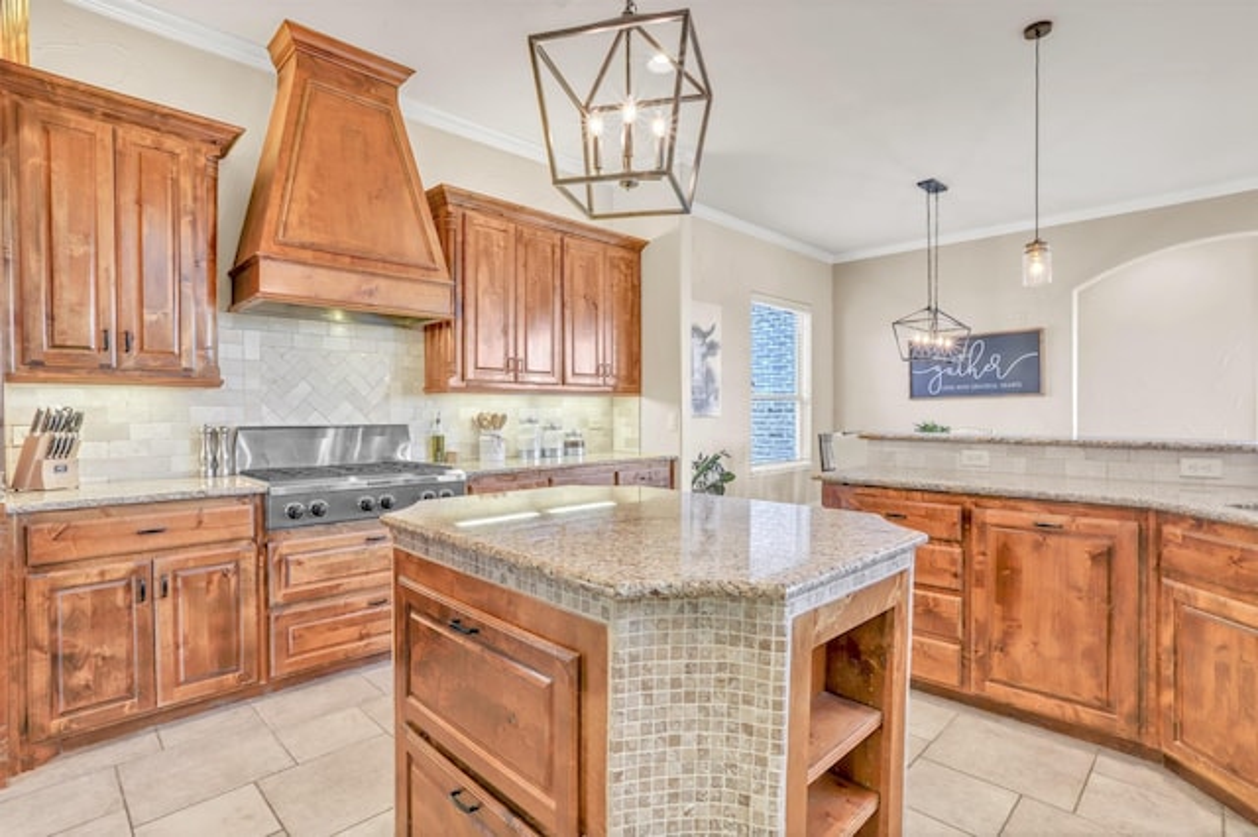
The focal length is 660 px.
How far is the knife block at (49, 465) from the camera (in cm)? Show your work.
Edge pixels: (16, 464), (78, 463)
Physical size ≈ 24.4 cm
Size in pixels = sqrt((78 - 16)^2 + (464 - 463)^2) = 62 px
Distance from the camera = focal length * physical size / size in pixels = 660 * 24.4 / 62 = 259.7 cm
